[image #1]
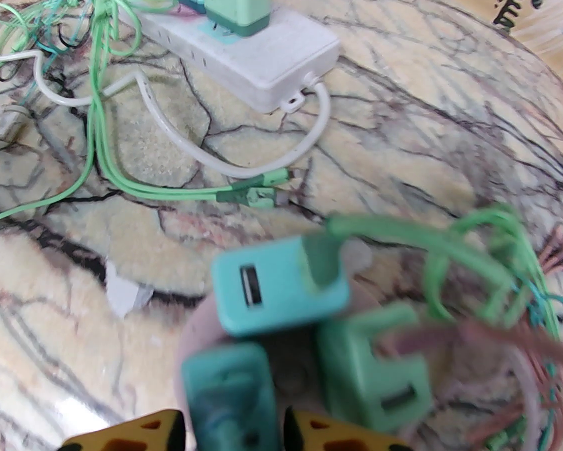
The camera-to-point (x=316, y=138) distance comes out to 0.190 metres.
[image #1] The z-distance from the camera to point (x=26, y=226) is 0.171 metres.
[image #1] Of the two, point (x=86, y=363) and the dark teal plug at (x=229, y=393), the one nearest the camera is the dark teal plug at (x=229, y=393).
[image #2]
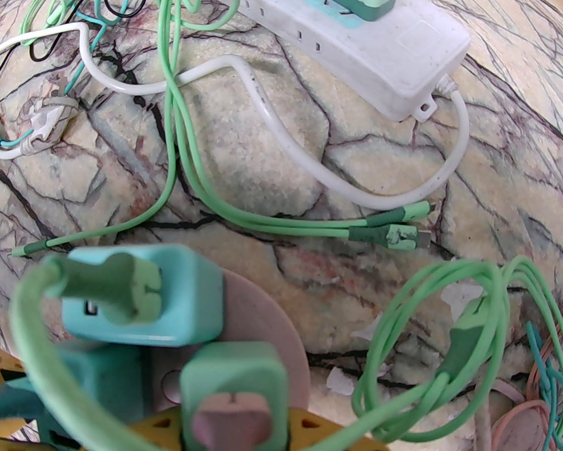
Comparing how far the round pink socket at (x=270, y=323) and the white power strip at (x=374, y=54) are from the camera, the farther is the white power strip.
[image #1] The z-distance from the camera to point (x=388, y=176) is 0.197 metres.
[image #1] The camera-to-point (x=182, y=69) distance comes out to 0.218 metres.
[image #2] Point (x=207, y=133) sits 0.166 metres from the camera.
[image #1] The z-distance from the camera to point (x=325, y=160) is 0.197 metres.
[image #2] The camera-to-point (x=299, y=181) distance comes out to 0.157 metres.
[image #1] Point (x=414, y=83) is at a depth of 0.228 metres.
